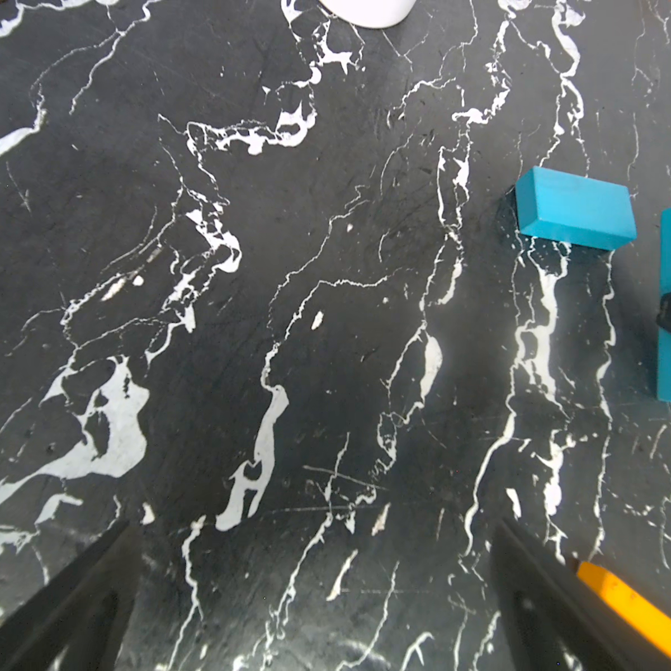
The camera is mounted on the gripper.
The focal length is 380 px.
claw tip to the short teal block located at (572, 208) distance: 19 cm.
